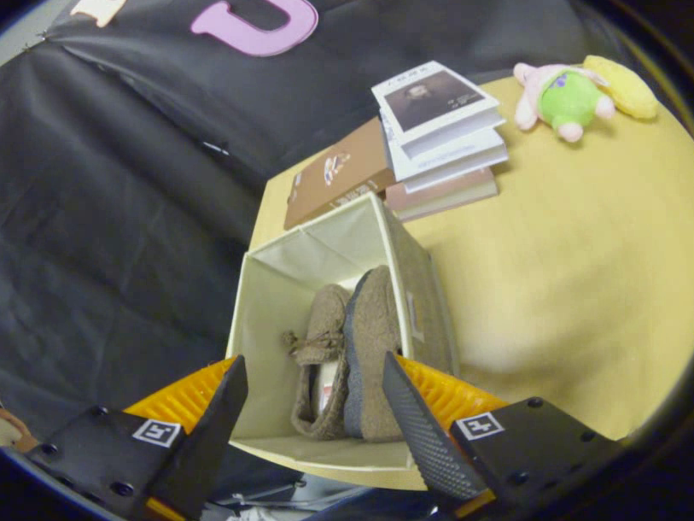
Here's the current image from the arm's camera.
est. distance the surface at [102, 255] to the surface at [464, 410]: 31 in
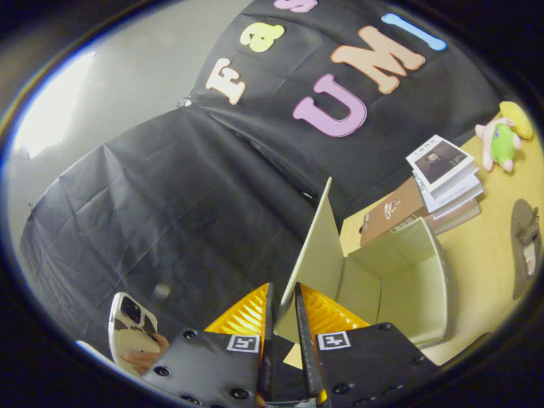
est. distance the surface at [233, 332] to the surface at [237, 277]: 26 in
